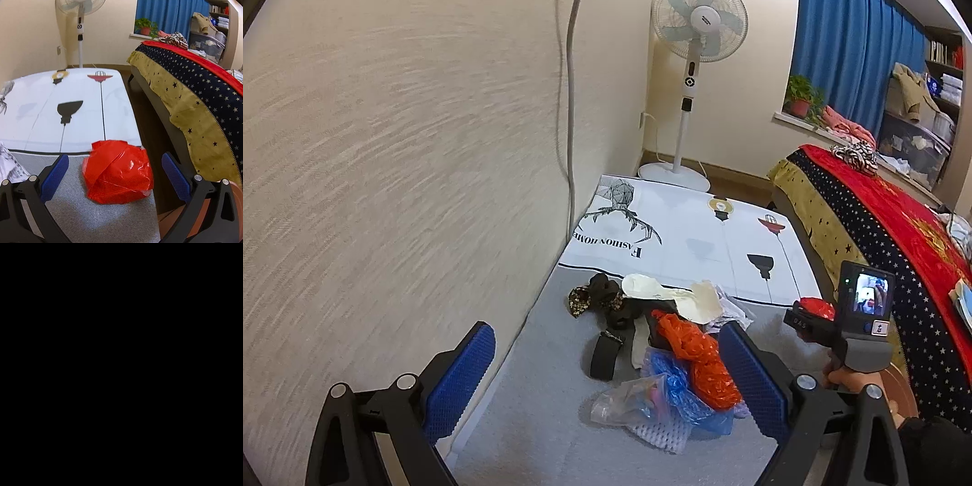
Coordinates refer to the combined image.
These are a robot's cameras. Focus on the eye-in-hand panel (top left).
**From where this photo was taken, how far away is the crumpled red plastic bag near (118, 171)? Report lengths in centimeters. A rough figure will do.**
About 10 centimeters.

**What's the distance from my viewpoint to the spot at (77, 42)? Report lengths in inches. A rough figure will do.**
About 39 inches.

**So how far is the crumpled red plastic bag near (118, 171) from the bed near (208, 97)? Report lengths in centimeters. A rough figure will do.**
About 30 centimeters.

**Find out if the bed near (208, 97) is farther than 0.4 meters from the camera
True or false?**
False.

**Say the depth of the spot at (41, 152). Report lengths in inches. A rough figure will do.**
About 5 inches.

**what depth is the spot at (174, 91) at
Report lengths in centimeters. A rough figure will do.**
About 40 centimeters.

